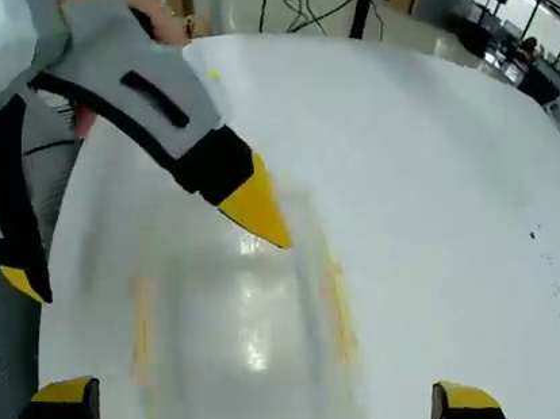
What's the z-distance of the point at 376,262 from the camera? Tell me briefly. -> About 24.2 cm.
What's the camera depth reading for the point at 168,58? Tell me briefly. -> Close to 7.4 cm.
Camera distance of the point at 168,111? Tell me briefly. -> Depth: 8.4 cm.
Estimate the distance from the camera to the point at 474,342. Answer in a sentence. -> The depth is 20.5 cm.
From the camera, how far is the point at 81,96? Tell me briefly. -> 6.9 cm, roughly.
